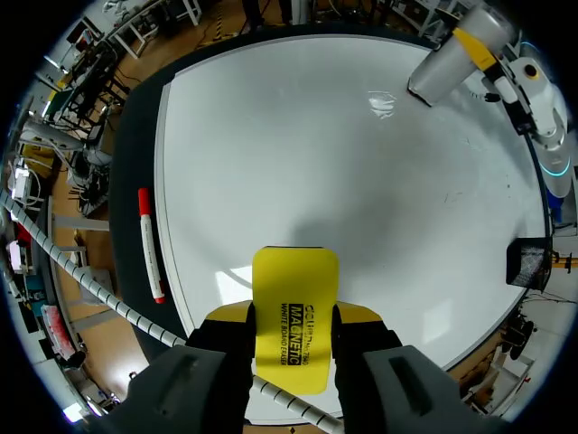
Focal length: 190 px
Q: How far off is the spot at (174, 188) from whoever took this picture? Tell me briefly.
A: About 19.0 centimetres.
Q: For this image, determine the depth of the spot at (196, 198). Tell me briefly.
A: Maybe 18.7 centimetres.
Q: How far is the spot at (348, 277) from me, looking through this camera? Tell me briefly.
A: Estimated at 17.6 centimetres.
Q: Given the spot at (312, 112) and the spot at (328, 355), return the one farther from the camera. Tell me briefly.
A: The spot at (312, 112).
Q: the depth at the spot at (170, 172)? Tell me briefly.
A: Estimated at 19.2 centimetres.
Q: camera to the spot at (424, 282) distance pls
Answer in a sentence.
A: The depth is 17.1 centimetres.
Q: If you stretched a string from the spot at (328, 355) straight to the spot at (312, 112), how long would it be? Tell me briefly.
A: About 22.5 centimetres.
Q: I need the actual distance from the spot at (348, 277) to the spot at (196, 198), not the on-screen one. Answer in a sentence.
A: The distance is about 17.8 centimetres.
